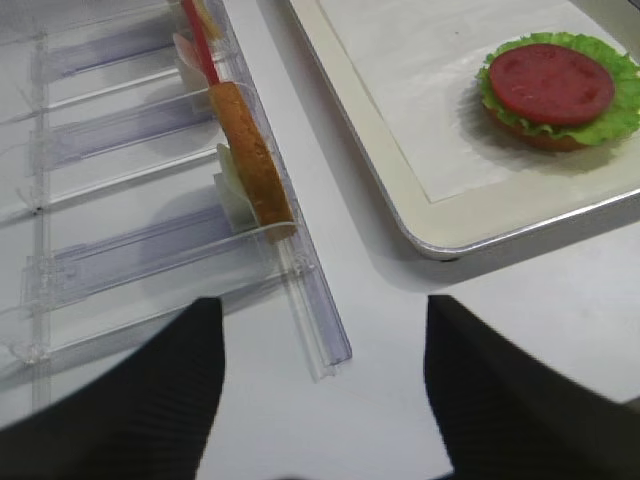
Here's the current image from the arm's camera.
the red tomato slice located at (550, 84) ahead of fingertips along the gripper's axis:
9.7 inches
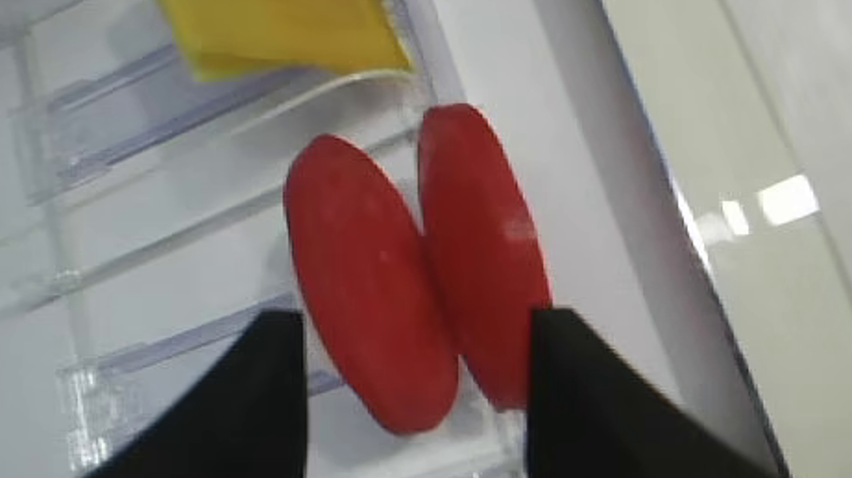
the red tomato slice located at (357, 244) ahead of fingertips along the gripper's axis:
4.6 inches
